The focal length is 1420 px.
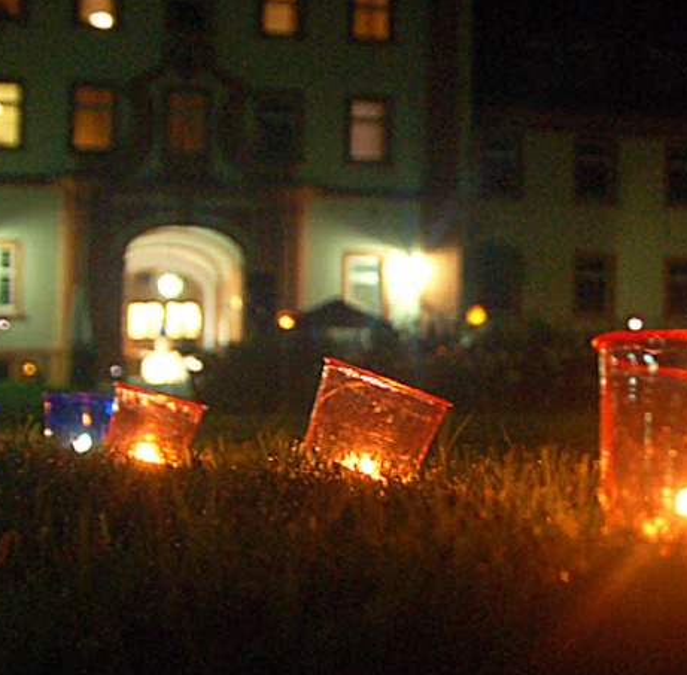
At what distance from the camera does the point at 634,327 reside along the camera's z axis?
85.5 feet

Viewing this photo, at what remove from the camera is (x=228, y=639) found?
425cm

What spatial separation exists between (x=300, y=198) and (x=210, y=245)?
355 cm

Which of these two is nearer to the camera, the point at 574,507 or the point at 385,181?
the point at 574,507

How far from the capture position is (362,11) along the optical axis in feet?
99.4

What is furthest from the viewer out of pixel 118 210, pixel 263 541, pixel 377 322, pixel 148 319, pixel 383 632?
pixel 148 319

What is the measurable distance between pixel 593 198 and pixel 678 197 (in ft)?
7.23

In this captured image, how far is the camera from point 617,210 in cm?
3304

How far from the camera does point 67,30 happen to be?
2965 cm

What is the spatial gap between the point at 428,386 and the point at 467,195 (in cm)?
1170

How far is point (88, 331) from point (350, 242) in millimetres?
5768

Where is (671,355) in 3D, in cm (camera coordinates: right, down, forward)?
(141, 8, 608)

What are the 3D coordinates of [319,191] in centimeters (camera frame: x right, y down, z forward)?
(-50, -307, 2978)

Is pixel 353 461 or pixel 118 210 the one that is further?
pixel 118 210

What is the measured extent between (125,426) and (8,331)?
21385 millimetres

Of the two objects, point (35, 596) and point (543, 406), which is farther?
point (543, 406)

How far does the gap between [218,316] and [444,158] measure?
24.7 feet

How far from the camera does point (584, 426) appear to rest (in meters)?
14.7

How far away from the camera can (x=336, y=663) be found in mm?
4097

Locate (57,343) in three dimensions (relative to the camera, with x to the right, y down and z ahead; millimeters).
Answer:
(-5863, 119, 29322)

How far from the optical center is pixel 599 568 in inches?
176

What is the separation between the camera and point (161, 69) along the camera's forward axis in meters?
29.7

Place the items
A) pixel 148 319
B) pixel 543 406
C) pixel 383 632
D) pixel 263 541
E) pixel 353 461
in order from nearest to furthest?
pixel 383 632, pixel 263 541, pixel 353 461, pixel 543 406, pixel 148 319
